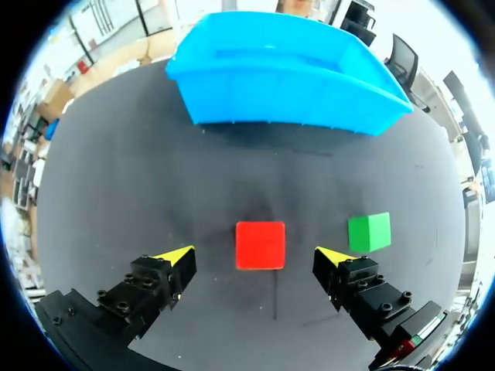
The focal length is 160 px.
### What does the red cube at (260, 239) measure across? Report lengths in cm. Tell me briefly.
Somewhere near 3 cm.

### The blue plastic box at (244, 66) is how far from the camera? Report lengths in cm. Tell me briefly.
Around 8 cm.

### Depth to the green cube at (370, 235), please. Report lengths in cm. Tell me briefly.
Its depth is about 10 cm.

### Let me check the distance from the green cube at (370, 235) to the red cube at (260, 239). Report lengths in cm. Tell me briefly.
My estimate is 9 cm.

